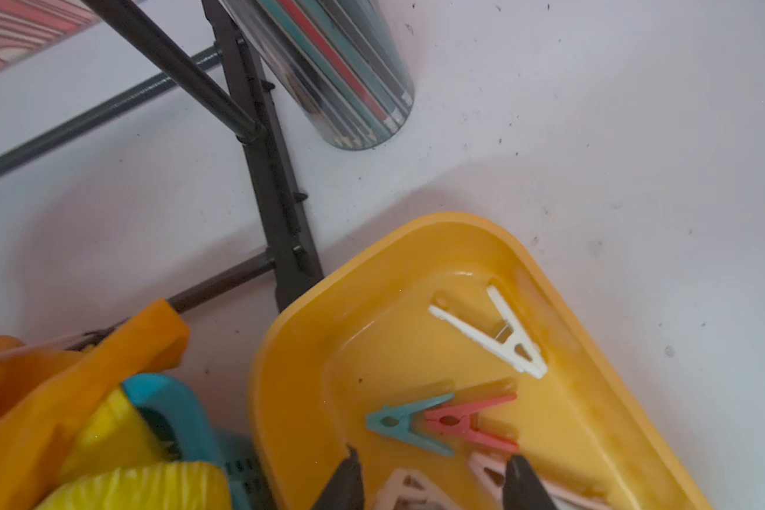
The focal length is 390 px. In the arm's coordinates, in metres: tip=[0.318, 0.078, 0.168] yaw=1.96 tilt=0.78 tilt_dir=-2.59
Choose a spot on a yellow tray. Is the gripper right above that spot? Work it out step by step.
Yellow tray: at (584, 373)
Where the gripper would land: (477, 423)
Gap right in the picture ≈ 0.060 m
Gap up in the picture ≈ 0.027 m
Picture right, in the arm's axes = (cos(yaw), sin(yaw)) = (cos(1.96), sin(1.96)) = (-0.379, 0.925)
Picture up, in the arm's axes = (-sin(yaw), cos(yaw)) = (-0.925, -0.379)
Move = gap right × picture right + gap up × picture up = 0.060 × (-0.379, 0.925) + 0.027 × (-0.925, -0.379) = (-0.048, 0.045) m
Goal = tip + move = (0.318, 0.078) + (-0.048, 0.045) = (0.270, 0.123) m
Distance to move = √((-0.048)² + 0.045²) = 0.066 m
Lined up (within 0.02 m)? 0.066 ≥ 0.02, so no
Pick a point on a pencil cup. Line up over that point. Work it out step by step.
Pencil cup: at (319, 25)
Where the gripper would land: (477, 423)
Gap right in the picture ≈ -0.072 m
Gap up in the picture ≈ 0.188 m
Picture right, in the arm's axes = (cos(yaw), sin(yaw)) = (cos(1.96), sin(1.96)) = (-0.379, 0.925)
Picture up, in the arm's axes = (-sin(yaw), cos(yaw)) = (-0.925, -0.379)
Move = gap right × picture right + gap up × picture up = -0.072 × (-0.379, 0.925) + 0.188 × (-0.925, -0.379) = (-0.147, -0.138) m
Goal = tip + move = (0.318, 0.078) + (-0.147, -0.138) = (0.171, -0.060) m
Distance to move = √((-0.147)² + (-0.138)²) = 0.202 m
Lined up before moving (within 0.02 m)? 0.202 ≥ 0.02, so no
